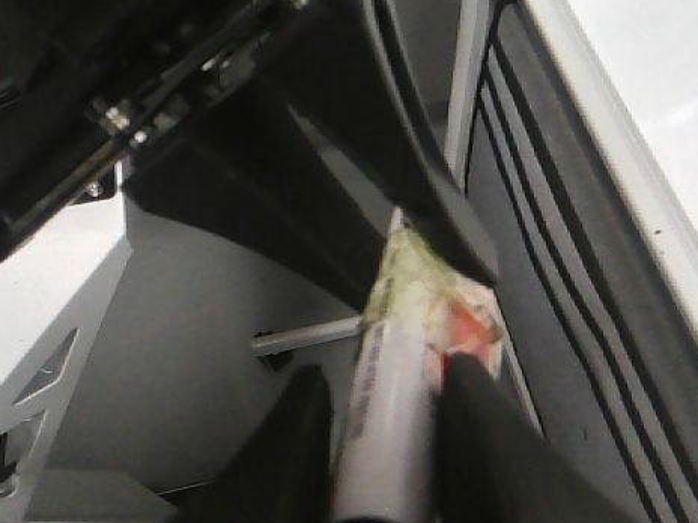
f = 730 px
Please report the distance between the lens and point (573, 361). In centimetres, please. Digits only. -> 54.1
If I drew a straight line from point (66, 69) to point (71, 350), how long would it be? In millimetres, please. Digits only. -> 360
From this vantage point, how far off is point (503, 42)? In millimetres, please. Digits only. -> 552
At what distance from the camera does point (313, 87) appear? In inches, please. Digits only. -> 5.3
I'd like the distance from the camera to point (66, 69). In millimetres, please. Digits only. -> 133
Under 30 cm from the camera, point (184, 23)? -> Yes
